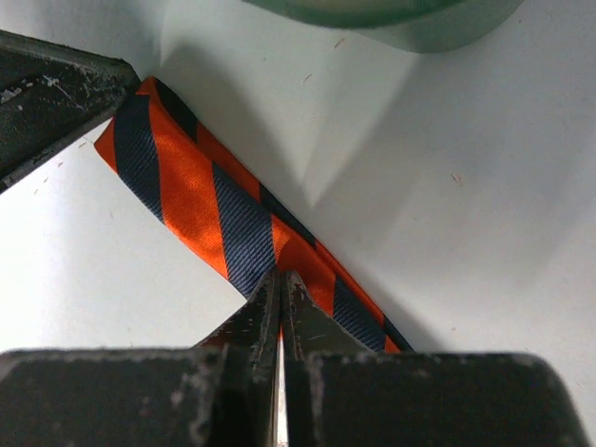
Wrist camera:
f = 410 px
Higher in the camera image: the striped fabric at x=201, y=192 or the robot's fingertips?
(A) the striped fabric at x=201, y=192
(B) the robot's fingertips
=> (A)
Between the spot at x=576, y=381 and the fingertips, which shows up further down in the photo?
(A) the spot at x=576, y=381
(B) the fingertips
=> (A)
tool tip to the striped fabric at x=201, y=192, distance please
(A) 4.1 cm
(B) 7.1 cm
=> (A)
